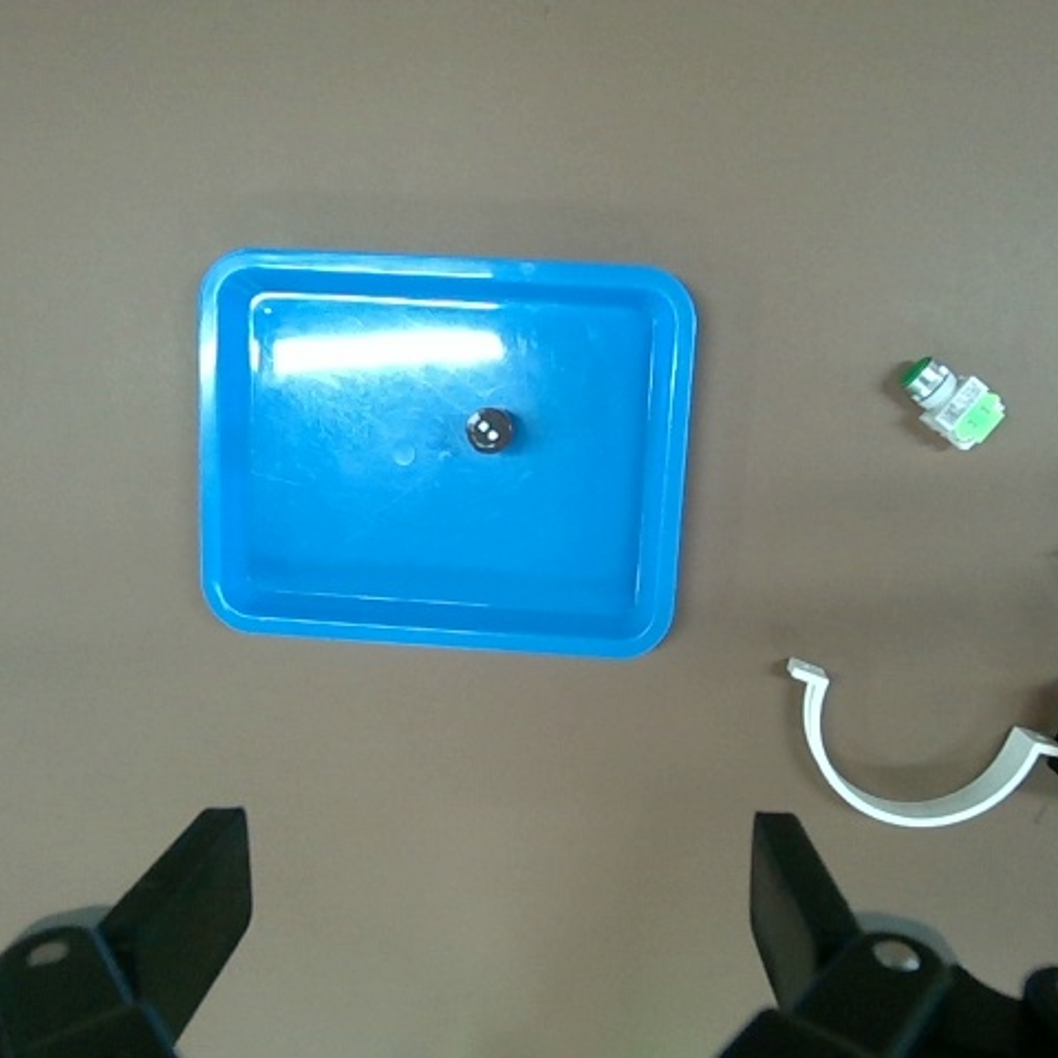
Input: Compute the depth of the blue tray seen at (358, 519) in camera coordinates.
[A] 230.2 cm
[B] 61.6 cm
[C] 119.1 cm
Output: B
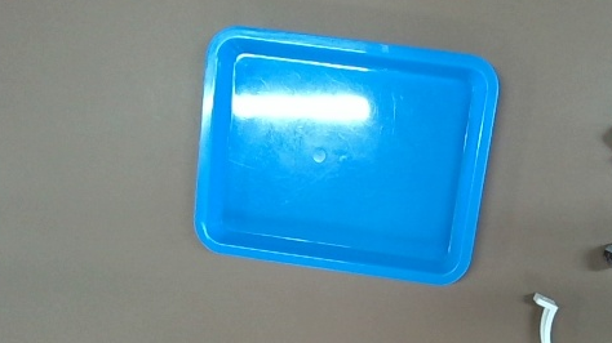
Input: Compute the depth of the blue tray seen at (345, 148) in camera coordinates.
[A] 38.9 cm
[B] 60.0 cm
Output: B
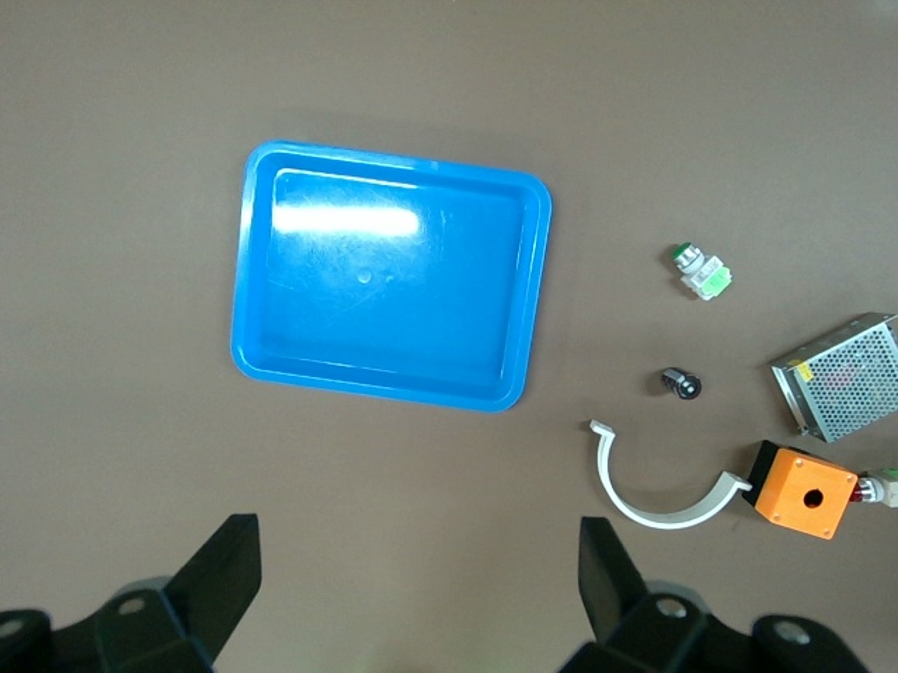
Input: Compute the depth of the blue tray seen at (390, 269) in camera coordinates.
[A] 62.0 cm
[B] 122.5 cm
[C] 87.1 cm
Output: A
